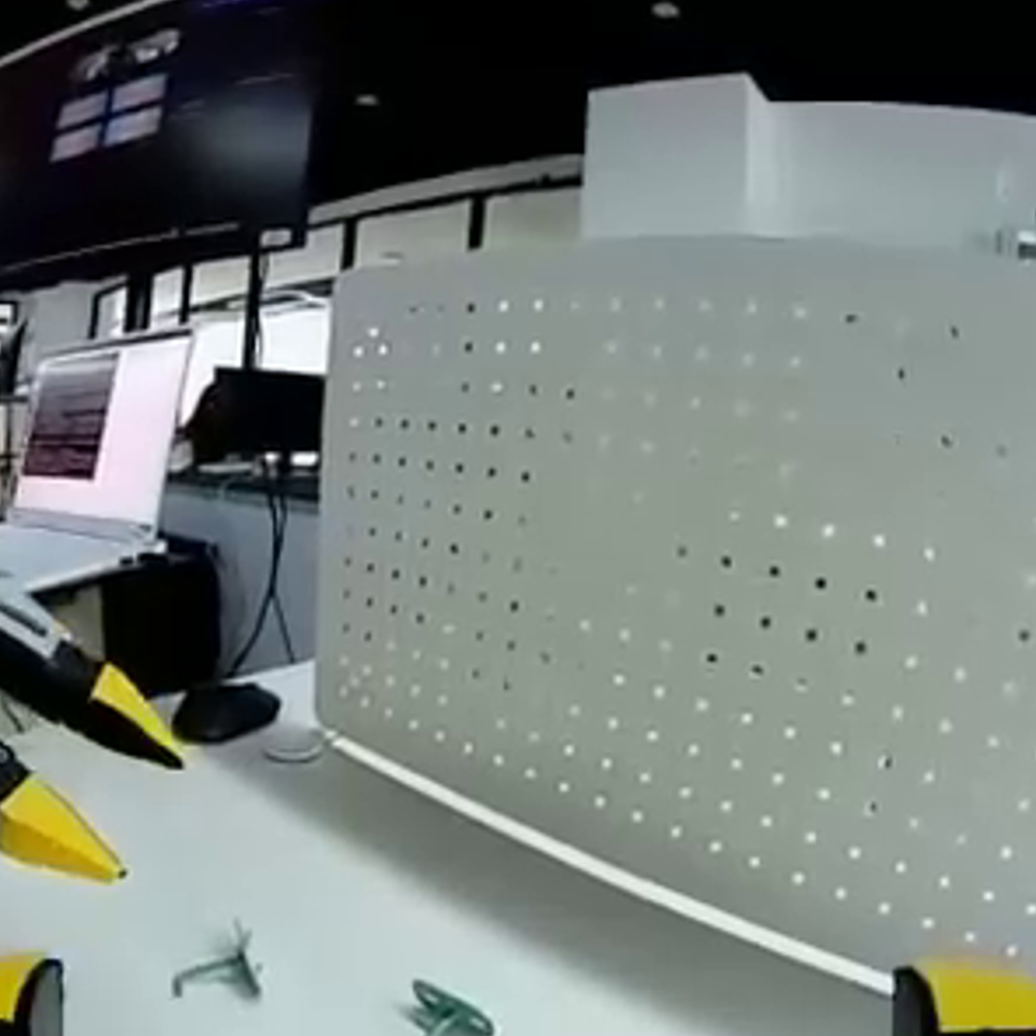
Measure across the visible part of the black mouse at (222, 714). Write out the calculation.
Real size: about 8.7 cm
Opposite edges: (176, 714), (278, 714)
Size in the image = 278 - 176 = 102 px
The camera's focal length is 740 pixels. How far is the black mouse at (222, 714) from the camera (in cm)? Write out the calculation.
Depth = focal length * real size / size in the image = 740 * 8.7 / 102 = 63.1 cm
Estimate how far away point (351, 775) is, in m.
0.54
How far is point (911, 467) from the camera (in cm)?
28.4
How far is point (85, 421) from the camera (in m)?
0.80
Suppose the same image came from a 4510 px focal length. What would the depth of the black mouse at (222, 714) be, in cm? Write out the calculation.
Depth = focal length * real size / size in the image = 4510 * 8.7 / 102 = 384.7 cm
